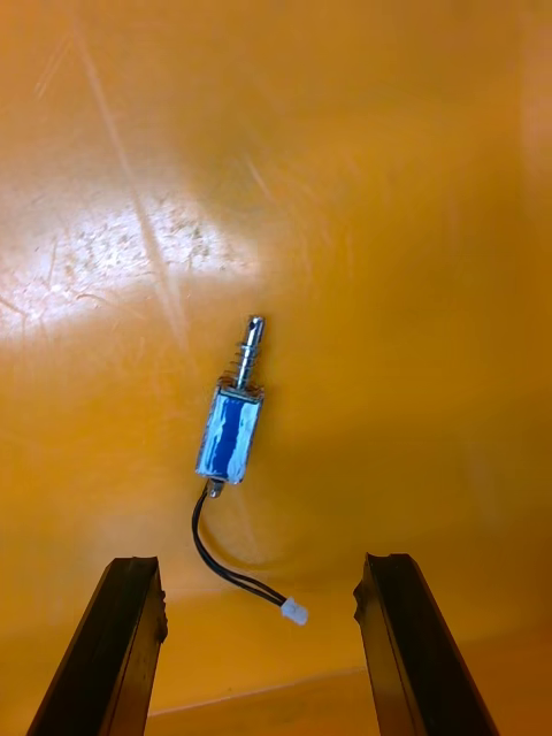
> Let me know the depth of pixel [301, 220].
14.0 centimeters.
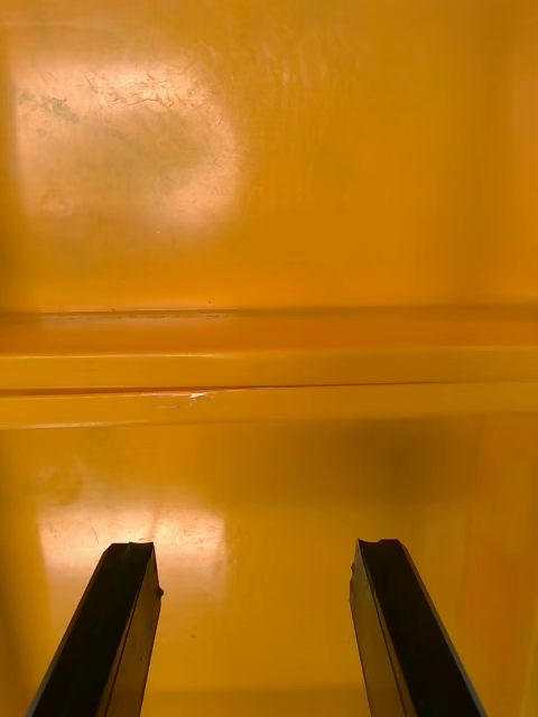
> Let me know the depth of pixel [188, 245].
22.7 centimeters.
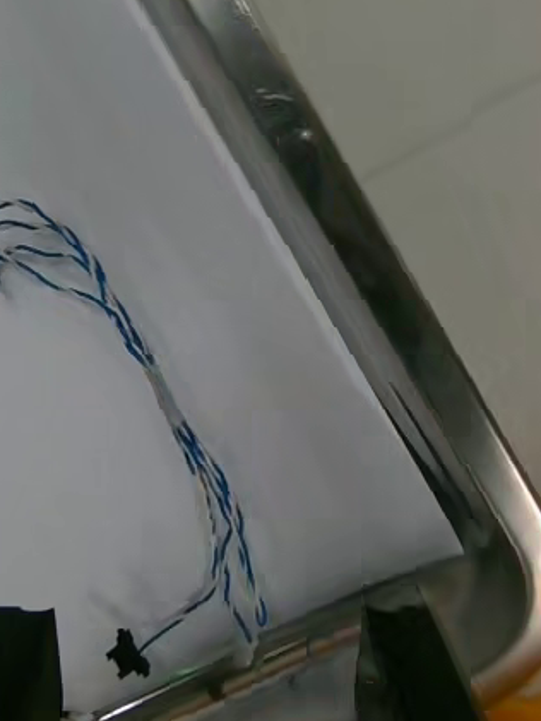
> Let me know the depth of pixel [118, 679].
22.5 centimeters.
